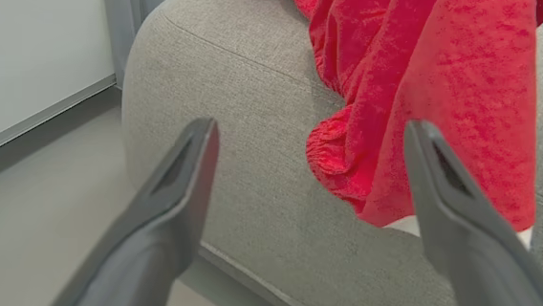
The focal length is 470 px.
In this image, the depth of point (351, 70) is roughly 11.5 in.
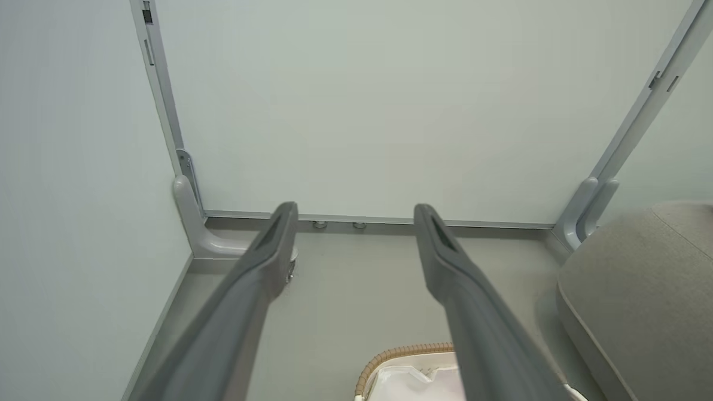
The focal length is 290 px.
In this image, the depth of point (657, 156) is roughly 28.3 in.
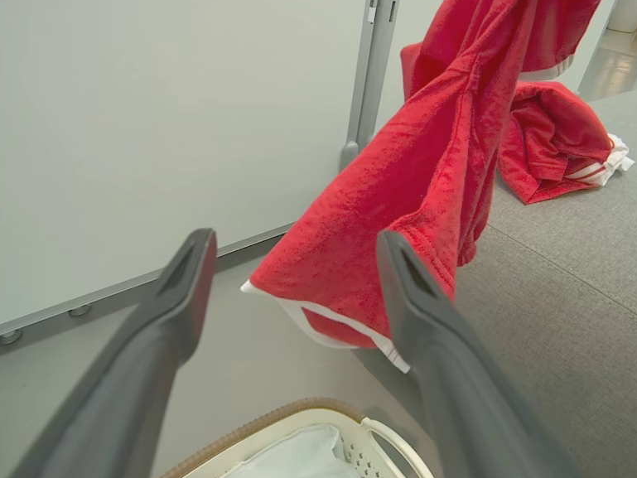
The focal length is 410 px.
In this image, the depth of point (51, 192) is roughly 20.7 in.
